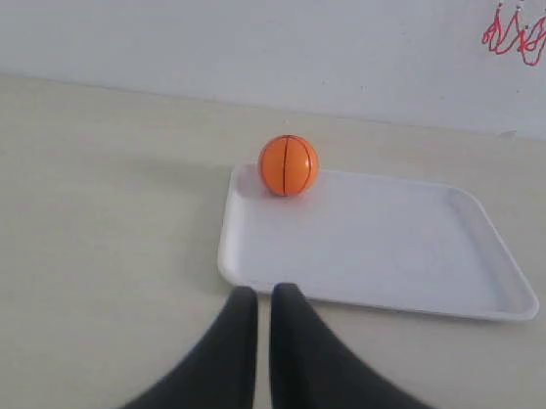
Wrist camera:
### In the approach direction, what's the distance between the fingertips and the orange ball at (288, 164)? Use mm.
339 millimetres.

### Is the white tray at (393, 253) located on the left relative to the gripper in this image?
No.

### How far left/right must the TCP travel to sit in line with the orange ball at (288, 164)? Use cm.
2.1 centimetres to the right.

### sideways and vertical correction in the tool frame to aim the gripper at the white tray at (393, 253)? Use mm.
115 millimetres to the right and 115 millimetres down.

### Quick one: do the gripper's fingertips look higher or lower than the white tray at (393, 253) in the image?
Lower.

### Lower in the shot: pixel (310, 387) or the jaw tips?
Pixel (310, 387).

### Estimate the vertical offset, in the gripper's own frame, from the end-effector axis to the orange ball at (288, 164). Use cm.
4.4 centimetres down.

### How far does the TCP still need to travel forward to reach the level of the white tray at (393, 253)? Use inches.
11.6 inches.

